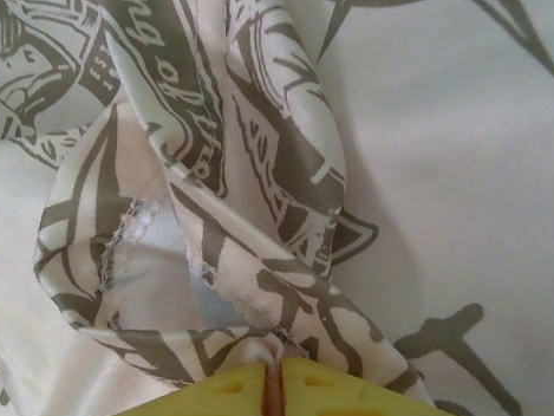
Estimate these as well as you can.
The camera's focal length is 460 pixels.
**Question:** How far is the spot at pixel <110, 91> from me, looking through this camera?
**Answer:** Looks like 13.1 centimeters.

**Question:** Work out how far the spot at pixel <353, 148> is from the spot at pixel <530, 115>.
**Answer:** approx 3.7 centimeters

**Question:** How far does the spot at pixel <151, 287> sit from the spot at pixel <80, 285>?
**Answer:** Close to 1.5 centimeters.

